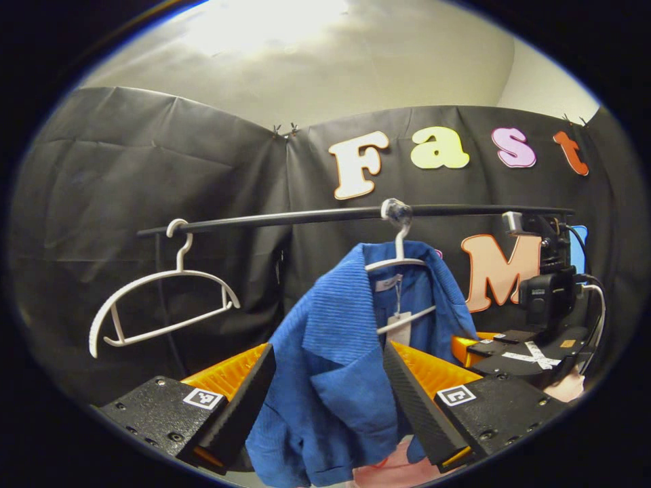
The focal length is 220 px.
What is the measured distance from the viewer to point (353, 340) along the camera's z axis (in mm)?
161

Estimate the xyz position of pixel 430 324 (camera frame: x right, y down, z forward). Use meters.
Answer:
(0.157, 0.137, 0.278)

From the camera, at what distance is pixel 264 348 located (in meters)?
0.13

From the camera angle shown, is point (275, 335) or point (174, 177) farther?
point (174, 177)

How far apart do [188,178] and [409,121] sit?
34.42 inches

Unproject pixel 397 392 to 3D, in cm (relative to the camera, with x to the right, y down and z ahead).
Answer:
(4.0, 9.5, 9.0)

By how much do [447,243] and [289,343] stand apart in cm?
64.2

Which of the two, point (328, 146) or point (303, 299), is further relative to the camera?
point (328, 146)

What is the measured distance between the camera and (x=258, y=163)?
83.9 centimetres

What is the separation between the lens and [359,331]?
0.16m

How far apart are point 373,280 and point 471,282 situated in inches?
20.48

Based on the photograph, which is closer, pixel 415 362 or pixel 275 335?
pixel 415 362

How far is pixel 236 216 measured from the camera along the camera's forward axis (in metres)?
0.72

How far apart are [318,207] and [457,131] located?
0.69m

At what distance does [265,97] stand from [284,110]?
11.52 inches

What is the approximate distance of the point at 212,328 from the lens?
56.4 centimetres

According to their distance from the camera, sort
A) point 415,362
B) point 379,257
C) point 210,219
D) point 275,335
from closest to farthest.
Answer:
point 415,362
point 275,335
point 379,257
point 210,219

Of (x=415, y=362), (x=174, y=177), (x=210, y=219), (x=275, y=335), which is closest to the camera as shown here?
(x=415, y=362)

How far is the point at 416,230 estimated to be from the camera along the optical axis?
0.68 meters

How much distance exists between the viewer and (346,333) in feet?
0.54

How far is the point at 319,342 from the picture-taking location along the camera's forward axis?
0.521 ft

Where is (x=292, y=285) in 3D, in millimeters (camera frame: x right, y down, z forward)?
(-138, 195, 883)

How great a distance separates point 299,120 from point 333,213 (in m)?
1.12
